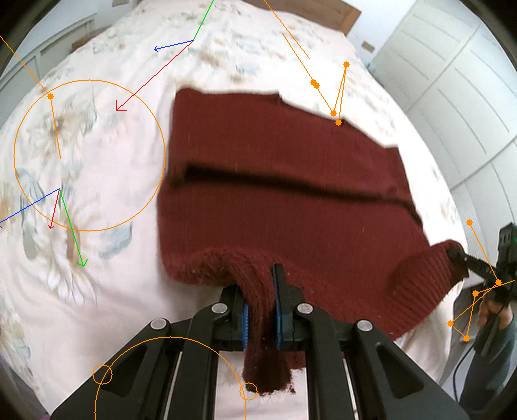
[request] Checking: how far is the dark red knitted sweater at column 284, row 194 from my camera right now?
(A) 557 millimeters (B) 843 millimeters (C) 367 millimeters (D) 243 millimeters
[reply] (D)
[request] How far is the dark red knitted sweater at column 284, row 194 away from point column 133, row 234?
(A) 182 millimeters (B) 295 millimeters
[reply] (A)
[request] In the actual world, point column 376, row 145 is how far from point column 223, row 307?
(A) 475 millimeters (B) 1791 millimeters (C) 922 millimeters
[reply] (A)
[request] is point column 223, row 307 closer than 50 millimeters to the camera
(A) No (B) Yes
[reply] (A)
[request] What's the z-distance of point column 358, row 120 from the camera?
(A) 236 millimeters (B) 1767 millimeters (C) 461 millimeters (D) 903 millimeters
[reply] (C)
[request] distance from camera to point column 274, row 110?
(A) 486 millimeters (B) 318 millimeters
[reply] (B)
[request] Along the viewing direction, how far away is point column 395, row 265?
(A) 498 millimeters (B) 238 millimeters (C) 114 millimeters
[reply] (B)
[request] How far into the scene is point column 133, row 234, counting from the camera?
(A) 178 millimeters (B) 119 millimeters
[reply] (A)
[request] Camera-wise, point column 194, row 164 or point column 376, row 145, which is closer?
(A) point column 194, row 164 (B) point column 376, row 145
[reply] (A)
